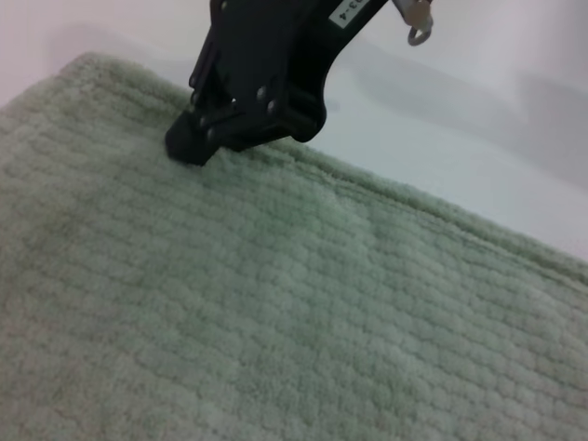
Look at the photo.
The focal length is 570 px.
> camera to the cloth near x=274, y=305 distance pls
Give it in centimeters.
22.6
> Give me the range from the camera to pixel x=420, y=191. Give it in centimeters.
28.9
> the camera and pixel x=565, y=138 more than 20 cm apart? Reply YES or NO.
YES
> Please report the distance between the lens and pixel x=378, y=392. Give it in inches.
8.4
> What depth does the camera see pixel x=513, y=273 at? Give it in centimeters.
26.9
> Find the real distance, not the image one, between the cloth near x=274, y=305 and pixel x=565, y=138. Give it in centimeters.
25.3
